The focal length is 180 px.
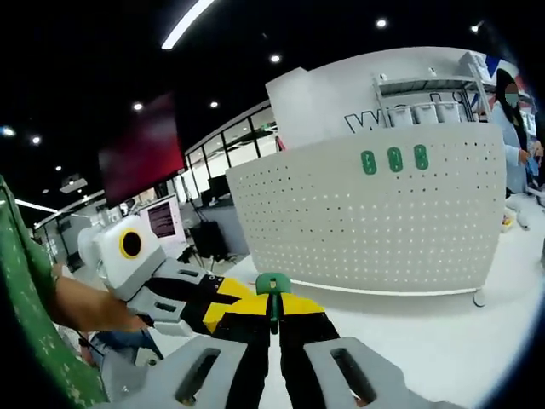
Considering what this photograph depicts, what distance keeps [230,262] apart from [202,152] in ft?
13.297

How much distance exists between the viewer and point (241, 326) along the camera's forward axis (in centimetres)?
6.6

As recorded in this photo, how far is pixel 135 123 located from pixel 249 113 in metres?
3.702

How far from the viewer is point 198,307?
11.7 centimetres

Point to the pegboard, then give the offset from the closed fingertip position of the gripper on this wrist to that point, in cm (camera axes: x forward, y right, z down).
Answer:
[375,226], offset (19.4, 18.9, -2.4)

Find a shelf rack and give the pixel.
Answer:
(426, 85)

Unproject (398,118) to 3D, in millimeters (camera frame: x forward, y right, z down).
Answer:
(1464, 1382, -1035)

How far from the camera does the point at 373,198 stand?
30.7cm

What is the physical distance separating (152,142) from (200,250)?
239.0 cm

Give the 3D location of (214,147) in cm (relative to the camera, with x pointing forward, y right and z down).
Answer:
(476.9, -176.5, -180.7)

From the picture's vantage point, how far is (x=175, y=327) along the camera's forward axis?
10.2cm

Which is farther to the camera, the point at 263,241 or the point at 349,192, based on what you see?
the point at 263,241

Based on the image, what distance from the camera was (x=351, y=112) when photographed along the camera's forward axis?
2178mm

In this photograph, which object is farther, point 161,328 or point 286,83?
point 286,83

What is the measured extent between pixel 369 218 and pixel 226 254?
101.94 inches

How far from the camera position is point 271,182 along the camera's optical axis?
1.428ft

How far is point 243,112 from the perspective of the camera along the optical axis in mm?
3723

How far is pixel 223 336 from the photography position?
58 millimetres

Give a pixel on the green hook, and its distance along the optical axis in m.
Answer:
(272, 288), 0.122 m
